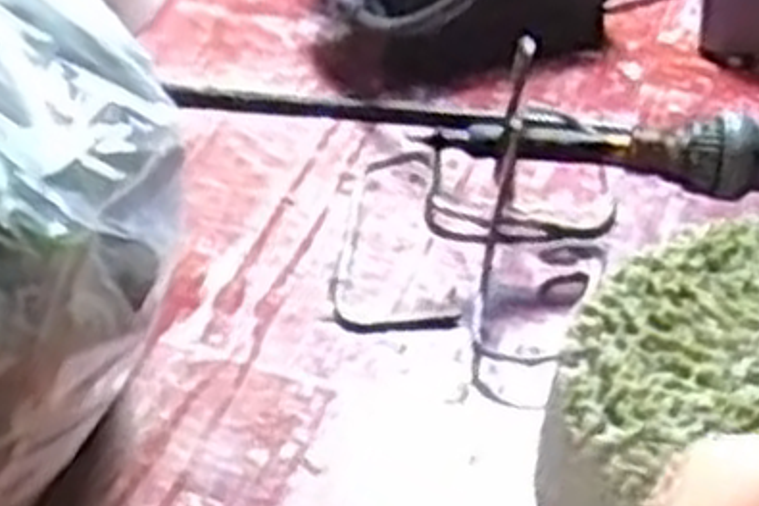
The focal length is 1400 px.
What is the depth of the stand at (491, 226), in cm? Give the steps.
Opposite edges: (526, 39), (395, 333)
Actual size ~ 8.7 cm
Size in the image = sqrt((526 - 395)**2 + (333 - 39)**2) = 322 px
Depth = focal length * actual size / size in the image = 1400 * 8.7 / 322 = 37.8 cm
